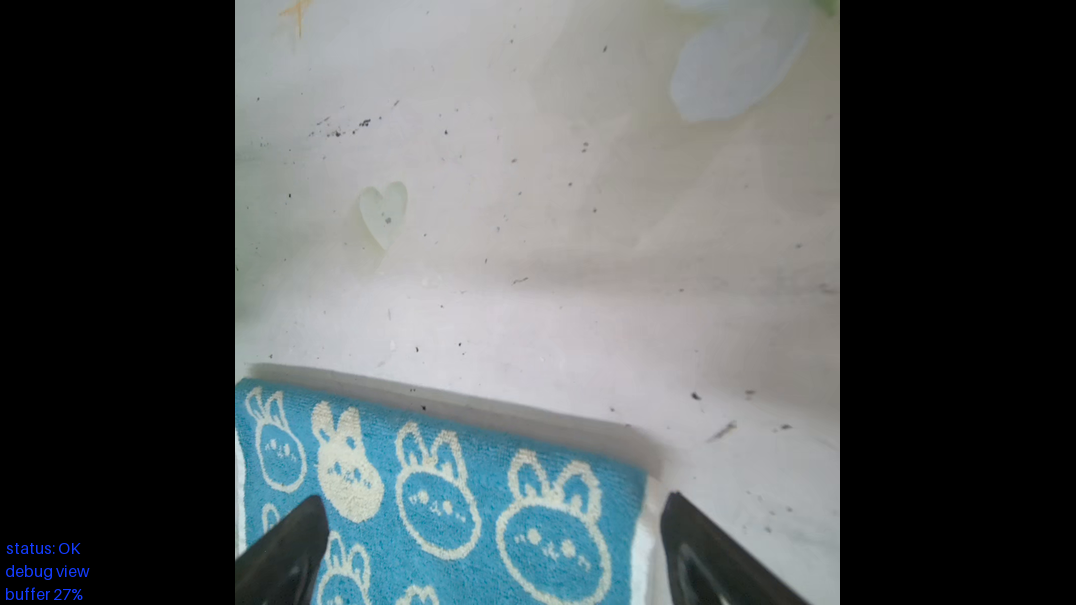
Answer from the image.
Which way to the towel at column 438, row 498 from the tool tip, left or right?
left

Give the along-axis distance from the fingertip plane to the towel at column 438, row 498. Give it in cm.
around 5.4cm

